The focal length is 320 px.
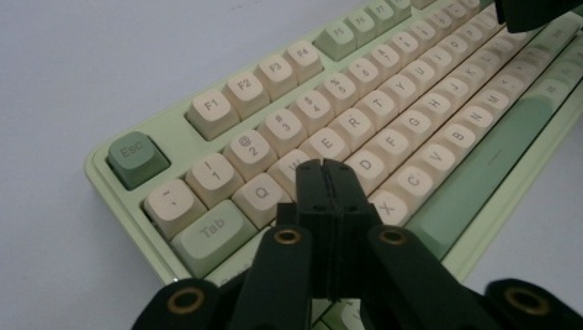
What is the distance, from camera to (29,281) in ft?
0.426

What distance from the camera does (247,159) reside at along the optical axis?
0.425 ft

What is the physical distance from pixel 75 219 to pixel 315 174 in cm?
12.4

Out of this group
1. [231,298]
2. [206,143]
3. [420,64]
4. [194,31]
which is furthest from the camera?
[194,31]

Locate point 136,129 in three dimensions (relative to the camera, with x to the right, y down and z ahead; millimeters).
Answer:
(-69, -16, 139)

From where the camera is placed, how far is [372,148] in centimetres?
14.3

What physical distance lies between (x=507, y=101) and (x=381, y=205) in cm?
10.1

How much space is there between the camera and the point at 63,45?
21.2cm

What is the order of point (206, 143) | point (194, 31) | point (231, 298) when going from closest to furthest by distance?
point (231, 298)
point (206, 143)
point (194, 31)

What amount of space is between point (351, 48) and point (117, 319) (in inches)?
6.84

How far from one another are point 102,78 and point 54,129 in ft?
0.146

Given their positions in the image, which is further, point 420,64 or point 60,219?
point 420,64

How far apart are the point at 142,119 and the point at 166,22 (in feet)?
0.311

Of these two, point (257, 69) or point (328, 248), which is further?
point (257, 69)

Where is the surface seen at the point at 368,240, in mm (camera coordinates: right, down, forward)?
(16, 16, 68)

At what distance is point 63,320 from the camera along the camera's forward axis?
123 mm

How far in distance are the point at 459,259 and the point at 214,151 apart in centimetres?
11.0

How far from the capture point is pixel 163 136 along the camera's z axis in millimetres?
139

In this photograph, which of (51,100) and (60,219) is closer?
(60,219)

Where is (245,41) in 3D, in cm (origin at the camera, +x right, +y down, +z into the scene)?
(-3.3, -8.9, 22.8)

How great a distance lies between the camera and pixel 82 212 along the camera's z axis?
0.486 ft

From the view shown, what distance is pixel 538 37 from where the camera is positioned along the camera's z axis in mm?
206

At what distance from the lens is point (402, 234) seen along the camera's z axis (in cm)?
6.9
